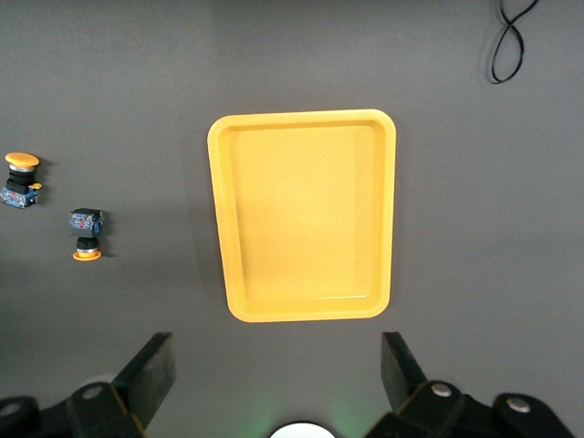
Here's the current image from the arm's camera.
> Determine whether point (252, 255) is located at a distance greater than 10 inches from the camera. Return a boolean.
True
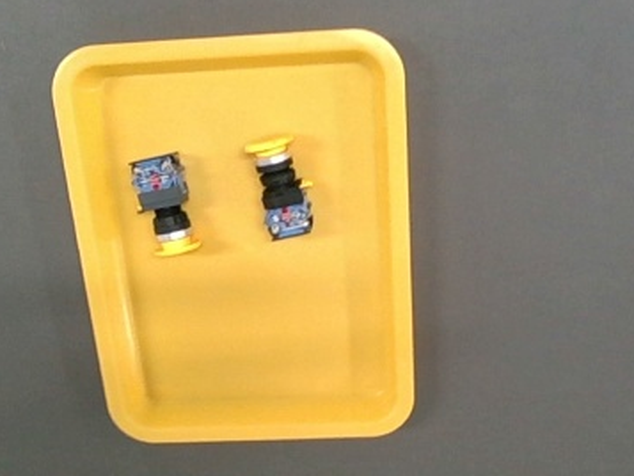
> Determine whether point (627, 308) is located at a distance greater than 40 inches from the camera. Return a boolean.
False
